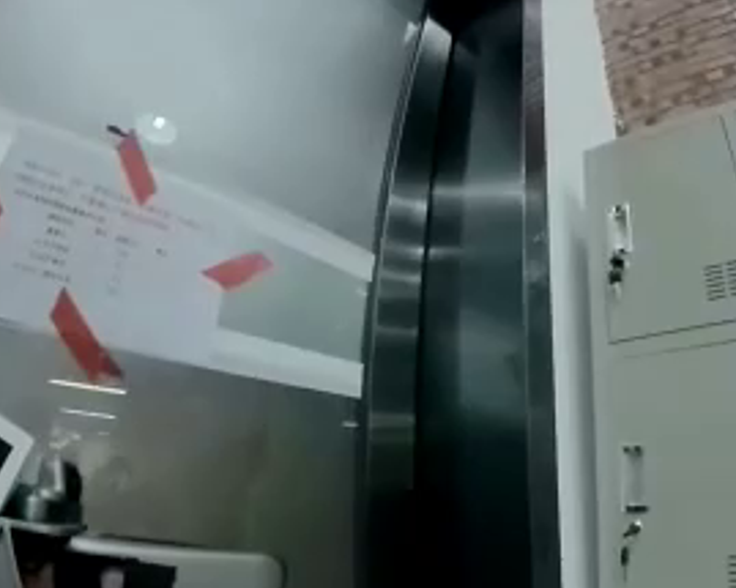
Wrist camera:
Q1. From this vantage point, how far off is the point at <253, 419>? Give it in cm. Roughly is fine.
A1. ~53 cm

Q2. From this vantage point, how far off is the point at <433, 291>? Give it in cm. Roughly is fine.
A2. ~71 cm

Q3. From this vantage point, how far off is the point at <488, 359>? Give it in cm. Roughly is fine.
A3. ~56 cm

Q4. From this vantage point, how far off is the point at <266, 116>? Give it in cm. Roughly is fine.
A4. ~68 cm

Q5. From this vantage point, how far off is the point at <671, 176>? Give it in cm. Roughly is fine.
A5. ~60 cm

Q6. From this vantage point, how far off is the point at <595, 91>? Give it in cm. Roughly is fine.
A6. ~119 cm

